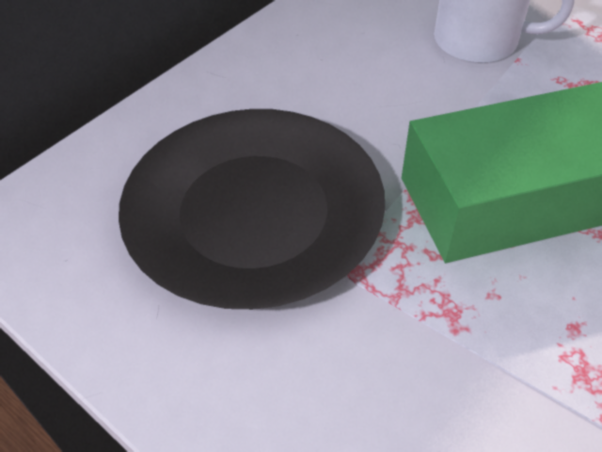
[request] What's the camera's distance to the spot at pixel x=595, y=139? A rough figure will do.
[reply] 447 mm
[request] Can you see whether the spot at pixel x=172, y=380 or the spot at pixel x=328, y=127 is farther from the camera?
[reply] the spot at pixel x=328, y=127
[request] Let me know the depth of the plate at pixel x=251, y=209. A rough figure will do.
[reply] 487 mm
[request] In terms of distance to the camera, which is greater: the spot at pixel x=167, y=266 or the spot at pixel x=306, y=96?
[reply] the spot at pixel x=306, y=96
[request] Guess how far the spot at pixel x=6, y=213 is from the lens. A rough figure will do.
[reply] 497 mm
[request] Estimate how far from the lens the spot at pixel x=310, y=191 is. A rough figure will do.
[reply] 498 mm
